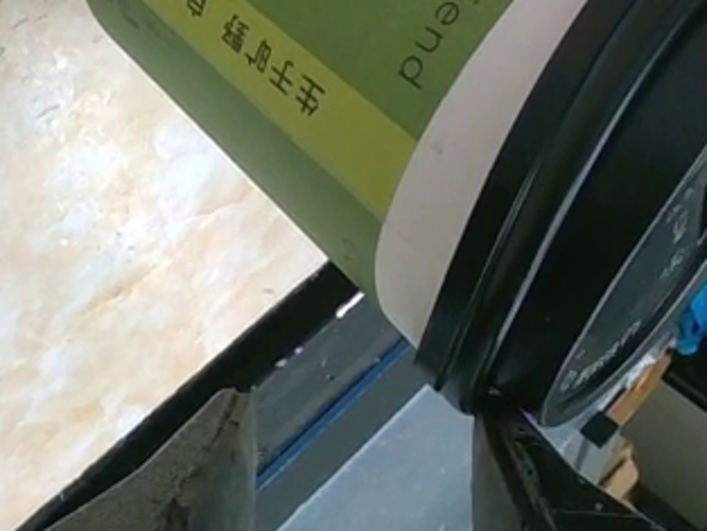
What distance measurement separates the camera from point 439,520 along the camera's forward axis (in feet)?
2.192

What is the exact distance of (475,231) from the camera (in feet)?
0.372

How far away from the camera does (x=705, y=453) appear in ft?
14.404

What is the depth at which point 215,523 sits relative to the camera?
10.6 centimetres

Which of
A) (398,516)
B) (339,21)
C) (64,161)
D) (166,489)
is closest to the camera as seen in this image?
(166,489)

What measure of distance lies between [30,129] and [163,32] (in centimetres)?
6.5

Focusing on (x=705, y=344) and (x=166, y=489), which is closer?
(x=166, y=489)

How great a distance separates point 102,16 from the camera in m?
0.165

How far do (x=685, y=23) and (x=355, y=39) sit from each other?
0.039 metres

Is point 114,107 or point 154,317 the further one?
point 154,317

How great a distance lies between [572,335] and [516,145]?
2.4 cm

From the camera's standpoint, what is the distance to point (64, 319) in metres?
0.245

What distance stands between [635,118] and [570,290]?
0.068 ft

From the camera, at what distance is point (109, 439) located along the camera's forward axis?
29.8 cm

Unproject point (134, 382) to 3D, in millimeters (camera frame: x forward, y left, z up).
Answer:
(289, 65, -35)

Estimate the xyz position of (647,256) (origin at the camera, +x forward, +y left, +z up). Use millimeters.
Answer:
(118, -36, 1)

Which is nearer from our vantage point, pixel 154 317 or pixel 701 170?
pixel 701 170

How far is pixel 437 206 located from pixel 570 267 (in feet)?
0.056

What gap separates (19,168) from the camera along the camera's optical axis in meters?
0.203

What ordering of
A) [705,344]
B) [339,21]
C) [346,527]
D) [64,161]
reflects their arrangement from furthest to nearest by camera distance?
1. [705,344]
2. [346,527]
3. [64,161]
4. [339,21]

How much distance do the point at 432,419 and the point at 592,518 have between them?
0.428 meters

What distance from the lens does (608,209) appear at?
0.362ft

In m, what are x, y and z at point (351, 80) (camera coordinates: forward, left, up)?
(0.121, 0.000, 0.023)
